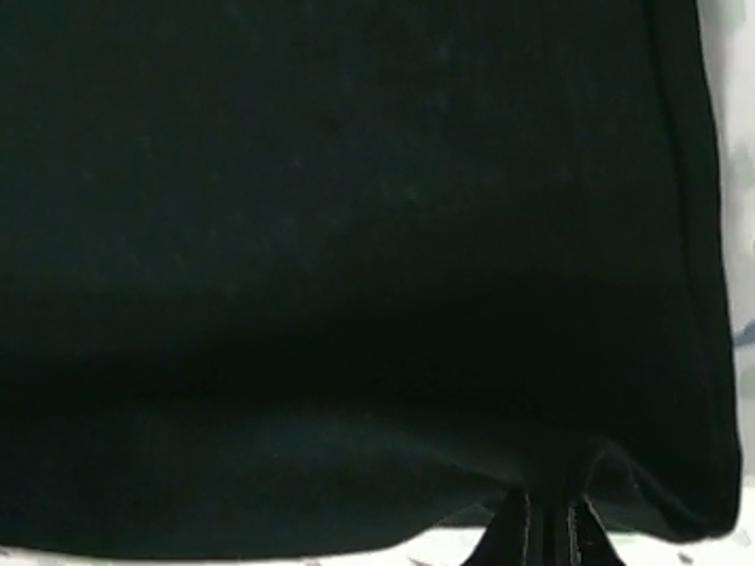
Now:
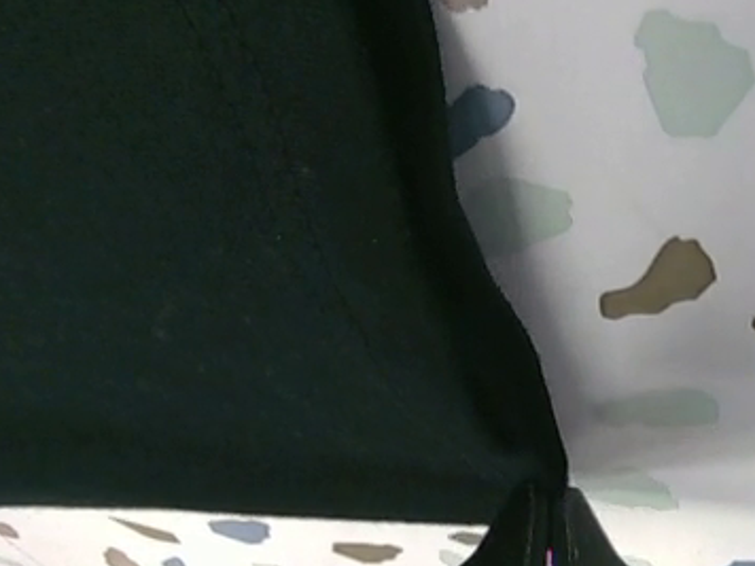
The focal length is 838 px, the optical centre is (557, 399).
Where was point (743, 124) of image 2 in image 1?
out of view
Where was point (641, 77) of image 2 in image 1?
out of view
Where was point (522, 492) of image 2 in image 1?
on the gripper
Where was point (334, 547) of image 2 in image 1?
out of view
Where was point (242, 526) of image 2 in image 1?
out of view
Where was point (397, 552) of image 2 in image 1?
out of view
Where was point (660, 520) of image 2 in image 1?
out of view
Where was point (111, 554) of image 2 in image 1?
out of view
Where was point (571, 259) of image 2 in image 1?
out of view
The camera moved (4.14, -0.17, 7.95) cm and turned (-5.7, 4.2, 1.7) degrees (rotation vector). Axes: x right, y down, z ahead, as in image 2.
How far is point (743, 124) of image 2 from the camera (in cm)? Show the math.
In image 1: out of view, so can't triangulate
Depth ≈ 9.3 cm
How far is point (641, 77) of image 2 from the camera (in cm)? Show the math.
In image 1: out of view, so can't triangulate
Depth ≈ 9.0 cm
